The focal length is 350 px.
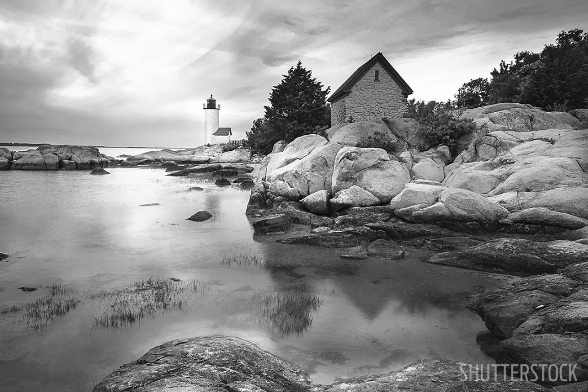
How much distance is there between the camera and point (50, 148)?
67.9m

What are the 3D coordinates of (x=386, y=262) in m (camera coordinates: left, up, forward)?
(-3.52, -2.54, 13.29)

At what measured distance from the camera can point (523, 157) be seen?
19.2 meters

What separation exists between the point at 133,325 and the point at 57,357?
1.64 meters

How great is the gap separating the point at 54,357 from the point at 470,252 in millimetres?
12632

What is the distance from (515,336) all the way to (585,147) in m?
15.9

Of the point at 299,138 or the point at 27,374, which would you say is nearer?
the point at 27,374

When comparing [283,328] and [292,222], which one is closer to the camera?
[283,328]

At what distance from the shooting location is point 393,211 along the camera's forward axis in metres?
17.9

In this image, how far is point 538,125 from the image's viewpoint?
79.0 feet

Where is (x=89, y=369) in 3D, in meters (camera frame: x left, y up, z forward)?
(3.88, -3.30, 6.61)

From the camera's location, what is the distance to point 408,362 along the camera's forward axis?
705 centimetres

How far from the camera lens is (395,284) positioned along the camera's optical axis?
445 inches

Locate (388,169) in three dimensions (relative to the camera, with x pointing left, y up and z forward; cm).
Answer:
(-566, 155, 2075)

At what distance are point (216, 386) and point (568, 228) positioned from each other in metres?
14.6

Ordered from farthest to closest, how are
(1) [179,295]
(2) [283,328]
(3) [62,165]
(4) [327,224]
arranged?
(3) [62,165]
(4) [327,224]
(1) [179,295]
(2) [283,328]

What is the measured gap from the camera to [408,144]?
2548 cm

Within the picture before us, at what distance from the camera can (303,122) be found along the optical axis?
48.8 metres

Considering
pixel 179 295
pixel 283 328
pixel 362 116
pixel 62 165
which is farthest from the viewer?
pixel 62 165

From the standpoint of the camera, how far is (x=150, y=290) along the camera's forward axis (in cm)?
1061

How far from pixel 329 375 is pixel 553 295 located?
5.89 metres

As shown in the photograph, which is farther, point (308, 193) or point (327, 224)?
point (308, 193)

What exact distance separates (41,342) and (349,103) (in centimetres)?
3195
